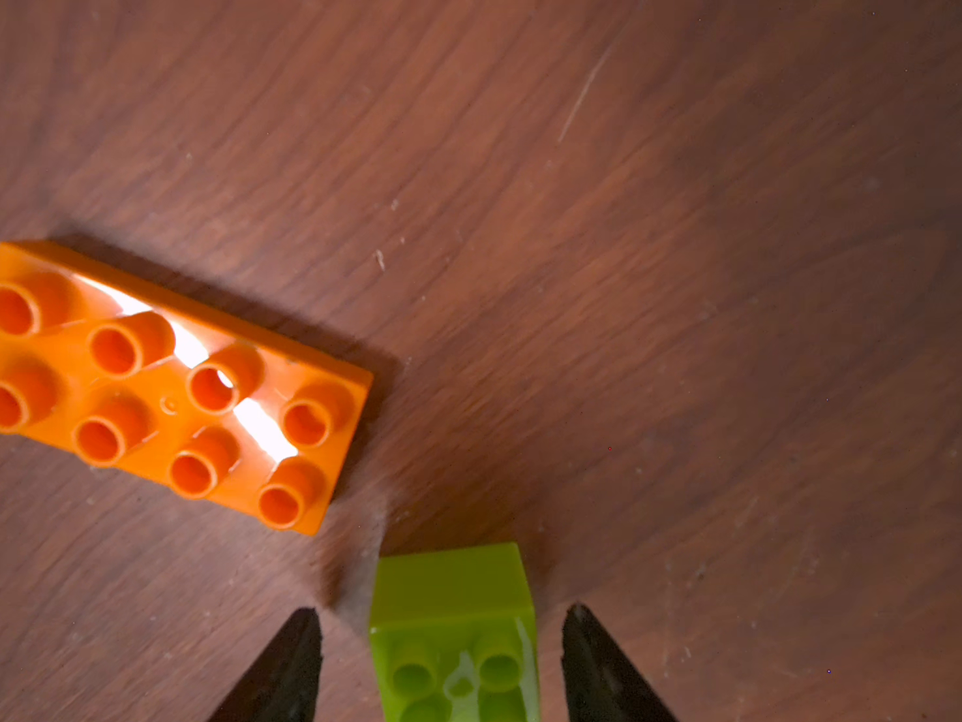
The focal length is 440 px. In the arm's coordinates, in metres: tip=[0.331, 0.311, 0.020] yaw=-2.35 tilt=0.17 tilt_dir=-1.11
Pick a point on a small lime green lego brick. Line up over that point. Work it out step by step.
Small lime green lego brick: pixel (453, 652)
Spot straight below the gripper: (447, 634)
Offset right in the picture ≈ 0.000 m
Offset up in the picture ≈ 0.004 m
Picture right, in the arm's axes = (cos(yaw), sin(yaw)) = (cos(-2.35), sin(-2.35)) = (-0.703, -0.711)
Picture up, in the arm's axes = (-sin(yaw), cos(yaw)) = (0.711, -0.703)
Move = offset right * picture right + offset up * picture up = 0.000 * (-0.703, -0.711) + 0.004 * (0.711, -0.703) = (0.003, -0.003) m
New position = tip + move = (0.331, 0.311) + (0.003, -0.003) = (0.334, 0.308) m
Length of the move = sqrt(0.003^2 + (-0.003)^2) = 0.004 m
Lined up before moving (within 0.02 m)? 0.004 < 0.02, so yes
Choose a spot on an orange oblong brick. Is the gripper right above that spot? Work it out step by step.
Orange oblong brick: pixel (164, 386)
Spot straight below the gripper: (447, 634)
Offset right in the picture ≈ -0.053 m
Offset up in the picture ≈ 0.052 m
Picture right, in the arm's axes = (cos(yaw), sin(yaw)) = (cos(-2.35), sin(-2.35)) = (-0.703, -0.711)
Picture up, in the arm's axes = (-sin(yaw), cos(yaw)) = (0.711, -0.703)
Move = offset right * picture right + offset up * picture up = -0.053 * (-0.703, -0.711) + 0.052 * (0.711, -0.703) = (0.074, 0.001) m
New position = tip + move = (0.331, 0.311) + (0.074, 0.001) = (0.405, 0.312) m
Length of the move = sqrt(0.074^2 + 0.001^2) = 0.074 m
Lined up (within 0.02 m)? 0.074 >= 0.02, so no
